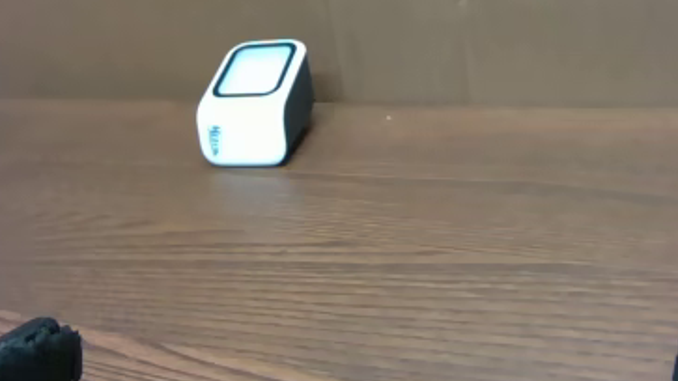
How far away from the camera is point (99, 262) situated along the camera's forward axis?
0.490 meters

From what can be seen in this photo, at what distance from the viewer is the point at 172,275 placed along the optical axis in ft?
1.502

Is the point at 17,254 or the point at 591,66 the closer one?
the point at 17,254

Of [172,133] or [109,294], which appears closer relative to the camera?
[109,294]

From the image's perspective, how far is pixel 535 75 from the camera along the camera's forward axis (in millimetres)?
594

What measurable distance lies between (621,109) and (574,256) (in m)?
0.243

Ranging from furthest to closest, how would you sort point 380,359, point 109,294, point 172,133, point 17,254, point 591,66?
point 172,133 > point 591,66 > point 17,254 > point 109,294 > point 380,359

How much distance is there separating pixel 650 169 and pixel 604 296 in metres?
0.161

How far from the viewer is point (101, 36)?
833mm

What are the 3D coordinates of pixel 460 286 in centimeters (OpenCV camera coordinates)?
(7.8, 6.1, 39.1)

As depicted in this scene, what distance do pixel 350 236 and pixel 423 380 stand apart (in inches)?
5.93

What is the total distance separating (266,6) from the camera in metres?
0.688

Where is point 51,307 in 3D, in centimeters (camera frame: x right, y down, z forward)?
(-20.0, 8.0, 45.0)

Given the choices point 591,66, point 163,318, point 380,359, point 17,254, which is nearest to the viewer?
point 380,359

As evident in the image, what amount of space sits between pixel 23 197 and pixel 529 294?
1.610 feet

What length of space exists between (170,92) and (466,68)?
413 millimetres

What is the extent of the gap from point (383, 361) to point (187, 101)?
537mm

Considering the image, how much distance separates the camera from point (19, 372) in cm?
8.7

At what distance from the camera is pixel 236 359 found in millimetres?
372

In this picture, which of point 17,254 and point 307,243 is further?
point 17,254

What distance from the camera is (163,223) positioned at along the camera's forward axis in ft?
1.724

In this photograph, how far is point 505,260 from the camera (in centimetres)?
40.4

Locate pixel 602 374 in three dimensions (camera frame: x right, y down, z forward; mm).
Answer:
(137, 95, 313)
